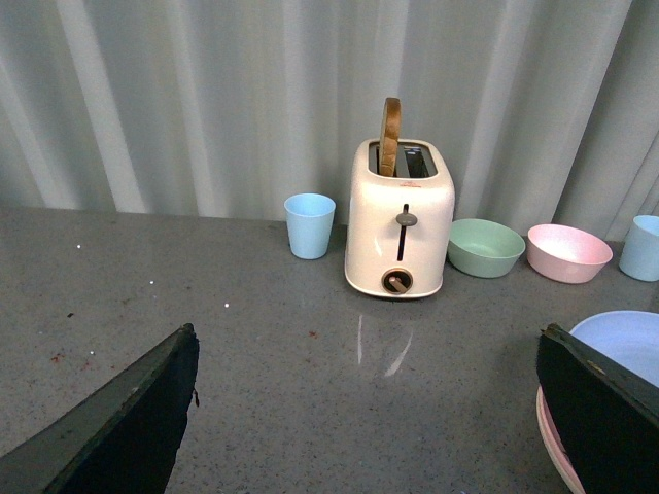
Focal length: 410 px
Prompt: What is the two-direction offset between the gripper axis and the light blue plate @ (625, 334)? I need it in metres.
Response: Right by 0.298 m and down by 0.214 m.

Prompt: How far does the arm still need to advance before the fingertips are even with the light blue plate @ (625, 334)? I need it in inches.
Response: 9.6 in.

